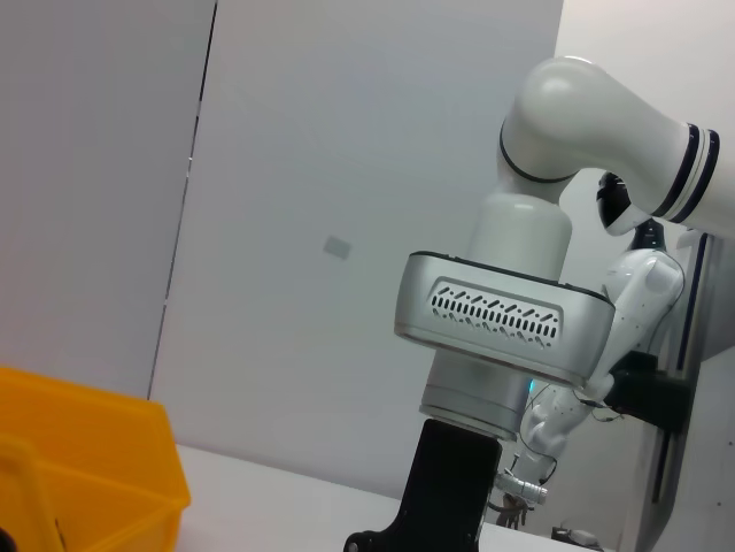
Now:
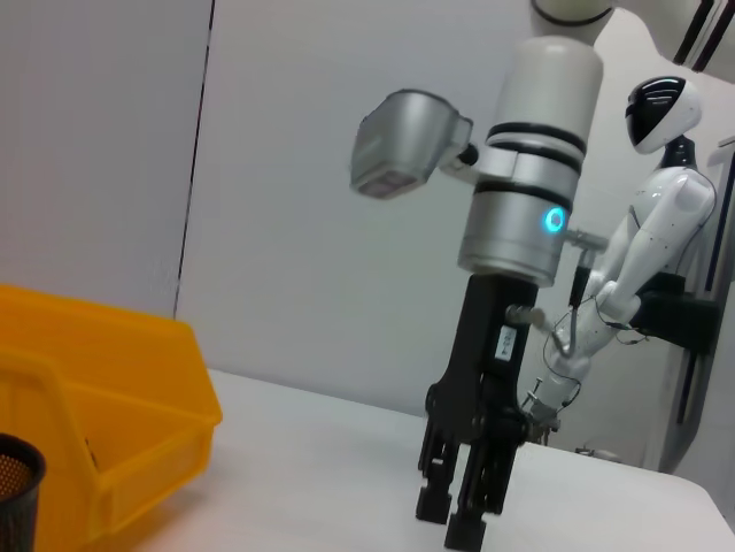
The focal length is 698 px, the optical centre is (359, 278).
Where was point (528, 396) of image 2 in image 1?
[505, 471]
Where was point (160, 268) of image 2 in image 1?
[138, 343]
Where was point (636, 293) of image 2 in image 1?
[609, 372]
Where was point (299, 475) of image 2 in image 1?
out of view
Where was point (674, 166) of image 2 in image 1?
[644, 248]
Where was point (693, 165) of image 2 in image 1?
[662, 247]
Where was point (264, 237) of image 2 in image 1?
[242, 315]
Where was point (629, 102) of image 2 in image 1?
[600, 186]
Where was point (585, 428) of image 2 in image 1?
[563, 506]
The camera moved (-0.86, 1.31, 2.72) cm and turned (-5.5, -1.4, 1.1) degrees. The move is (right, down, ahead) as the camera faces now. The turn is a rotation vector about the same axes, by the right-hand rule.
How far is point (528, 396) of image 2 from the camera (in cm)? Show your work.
In image 1: (505, 471)
Lens distortion: small
Corrected for the turn = (505, 471) rotated by (5.5, 1.4, -1.1) degrees = (523, 398)
Disparity in x = 523 - 528 = -5 px, too small to triangulate
Depth by eye ≈ 200.3 cm
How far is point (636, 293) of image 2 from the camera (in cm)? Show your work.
In image 1: (609, 372)
Lens distortion: small
Corrected for the turn = (609, 372) rotated by (5.5, 1.4, -1.1) degrees = (627, 300)
Disparity in x = 627 - 636 = -9 px, too small to triangulate
Depth by eye ≈ 180.2 cm
